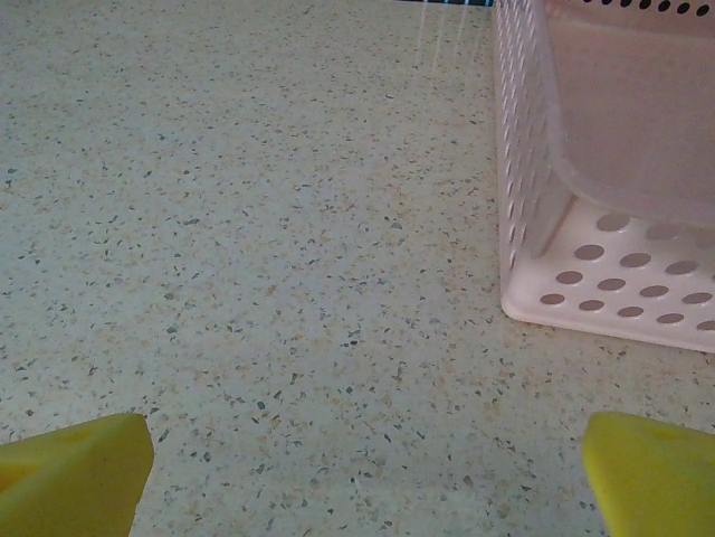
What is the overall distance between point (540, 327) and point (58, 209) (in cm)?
23.6

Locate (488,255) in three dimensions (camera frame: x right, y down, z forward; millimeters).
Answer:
(62, -8, 210)

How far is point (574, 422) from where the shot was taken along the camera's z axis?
0.162m

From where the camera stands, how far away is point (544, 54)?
167 mm

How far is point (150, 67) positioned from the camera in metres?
0.301

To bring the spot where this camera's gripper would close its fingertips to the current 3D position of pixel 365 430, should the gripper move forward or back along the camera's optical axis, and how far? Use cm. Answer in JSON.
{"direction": "forward", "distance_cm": 6.4}

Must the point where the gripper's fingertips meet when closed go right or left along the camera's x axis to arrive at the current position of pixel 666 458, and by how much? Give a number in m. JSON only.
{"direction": "right", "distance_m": 0.048}

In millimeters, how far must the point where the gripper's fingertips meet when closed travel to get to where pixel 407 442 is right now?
69

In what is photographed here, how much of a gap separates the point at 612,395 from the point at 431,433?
7.5 cm

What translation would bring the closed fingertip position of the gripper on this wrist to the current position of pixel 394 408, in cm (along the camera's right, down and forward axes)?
(1.2, 1.6, 6.9)

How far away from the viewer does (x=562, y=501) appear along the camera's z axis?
0.477 ft

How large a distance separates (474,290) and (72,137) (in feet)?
0.791

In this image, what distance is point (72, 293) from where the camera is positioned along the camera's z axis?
7.32 inches

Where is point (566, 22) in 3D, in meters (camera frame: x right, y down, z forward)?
(0.170, -0.204, 0.353)

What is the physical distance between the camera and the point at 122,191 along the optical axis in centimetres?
22.6

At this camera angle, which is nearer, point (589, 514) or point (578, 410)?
point (589, 514)

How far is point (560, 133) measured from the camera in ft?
0.441

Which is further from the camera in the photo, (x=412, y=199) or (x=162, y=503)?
(x=412, y=199)

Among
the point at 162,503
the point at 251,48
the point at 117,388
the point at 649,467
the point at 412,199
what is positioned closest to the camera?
the point at 649,467

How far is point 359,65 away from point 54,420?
28.0 cm

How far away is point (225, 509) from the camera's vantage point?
0.457 feet

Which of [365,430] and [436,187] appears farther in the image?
[436,187]

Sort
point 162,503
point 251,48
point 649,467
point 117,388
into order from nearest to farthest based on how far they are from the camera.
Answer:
point 649,467, point 162,503, point 117,388, point 251,48

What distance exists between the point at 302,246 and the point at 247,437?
0.296 feet

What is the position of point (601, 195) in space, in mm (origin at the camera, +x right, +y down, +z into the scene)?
(66, -21, 117)

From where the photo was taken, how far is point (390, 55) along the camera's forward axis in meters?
0.326

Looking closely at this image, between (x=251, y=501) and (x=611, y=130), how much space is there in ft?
0.938
